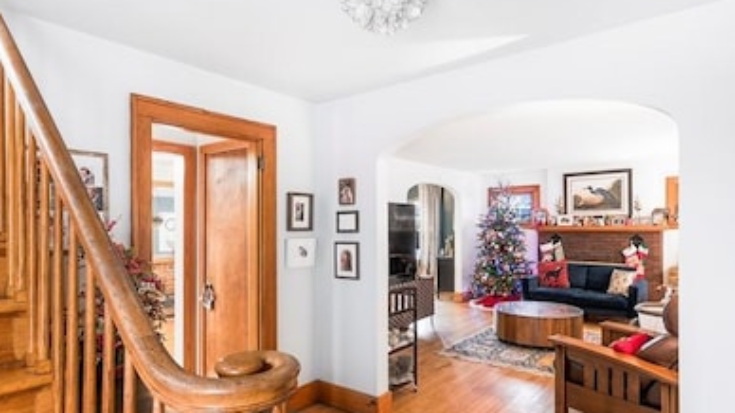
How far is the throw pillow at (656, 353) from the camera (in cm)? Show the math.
Opposite edges: (635, 355), (678, 355)
Actual size ≈ 26.4 cm
Size in pixels = 678 - 635 = 43 px
Focal length ≈ 450 px
Distance = focal length * actual size / size in pixels = 450 * 26.4 / 43 = 276.3 cm
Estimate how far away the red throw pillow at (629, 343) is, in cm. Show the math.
Opposite edges: (616, 351), (651, 334)
Actual size ≈ 25.9 cm
Size in pixels = sqrt((651 - 616)^2 + (351 - 334)^2) = 39 px
Distance = focal length * actual size / size in pixels = 450 * 25.9 / 39 = 298.8 cm
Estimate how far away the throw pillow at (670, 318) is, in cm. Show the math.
Opposite edges: (672, 293), (672, 336)
Actual size ≈ 29.3 cm
Size in pixels = 336 - 293 = 43 px
Distance = focal length * actual size / size in pixels = 450 * 29.3 / 43 = 306.6 cm
